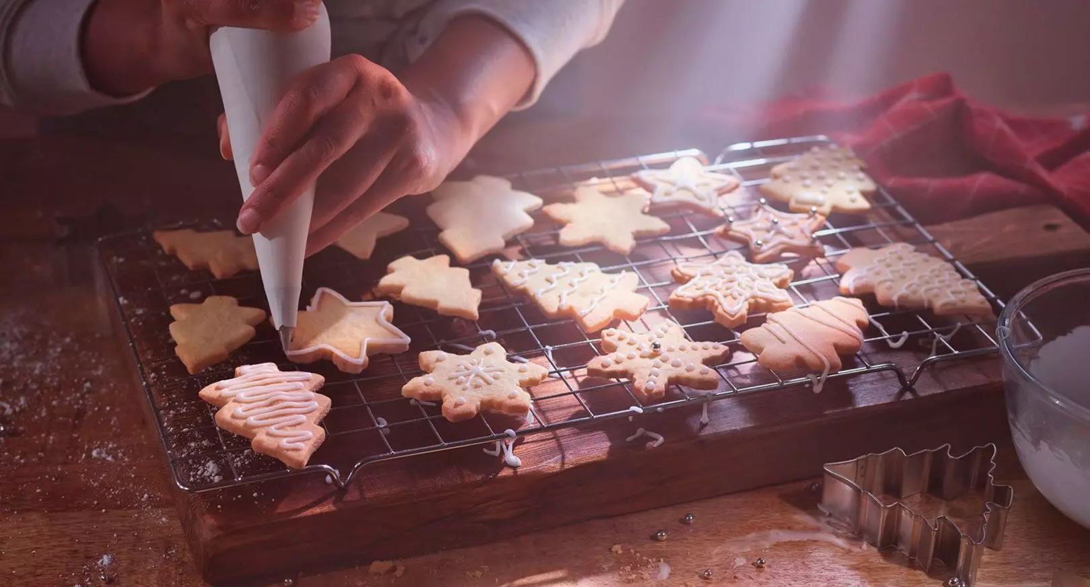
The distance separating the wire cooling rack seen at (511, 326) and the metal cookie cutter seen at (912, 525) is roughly 22 centimeters.
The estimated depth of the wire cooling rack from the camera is 78 centimeters.
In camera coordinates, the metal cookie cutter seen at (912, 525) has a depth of 69 centimeters.
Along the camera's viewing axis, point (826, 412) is 73 centimeters out.
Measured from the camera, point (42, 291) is 85 centimeters away.
